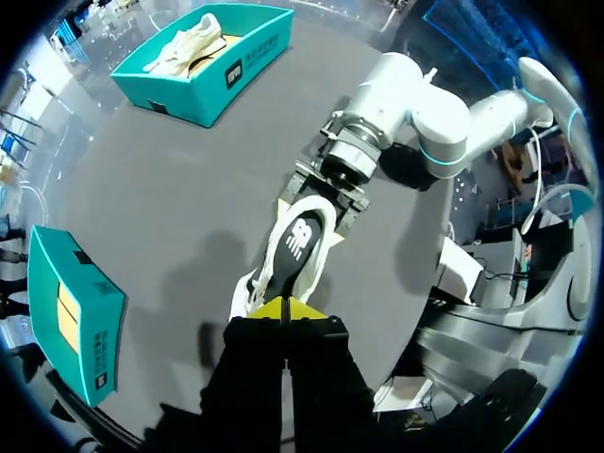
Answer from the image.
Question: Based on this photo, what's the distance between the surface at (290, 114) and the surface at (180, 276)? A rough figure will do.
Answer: 40 cm

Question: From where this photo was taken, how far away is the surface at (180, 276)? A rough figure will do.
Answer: 32 cm

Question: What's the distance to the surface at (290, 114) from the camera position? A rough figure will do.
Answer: 39 cm

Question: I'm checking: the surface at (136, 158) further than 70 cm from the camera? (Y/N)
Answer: N

